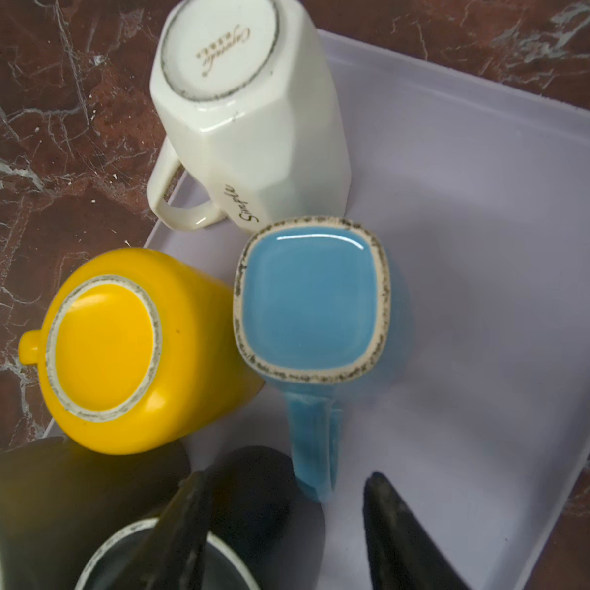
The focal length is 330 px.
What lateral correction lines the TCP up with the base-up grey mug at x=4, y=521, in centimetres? 9.2 centimetres to the left, approximately.
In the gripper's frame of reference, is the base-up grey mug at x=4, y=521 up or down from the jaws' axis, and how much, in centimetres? Shift 2.6 centimetres down.
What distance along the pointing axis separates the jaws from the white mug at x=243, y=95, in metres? Estimated 0.068 metres.
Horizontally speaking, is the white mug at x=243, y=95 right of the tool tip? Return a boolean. false
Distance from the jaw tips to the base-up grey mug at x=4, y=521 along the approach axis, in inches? 0.3 inches from the fingertips.
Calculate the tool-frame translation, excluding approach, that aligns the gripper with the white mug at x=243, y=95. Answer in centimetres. It's 1.1 centimetres to the left and 9.4 centimetres up in the gripper's frame.
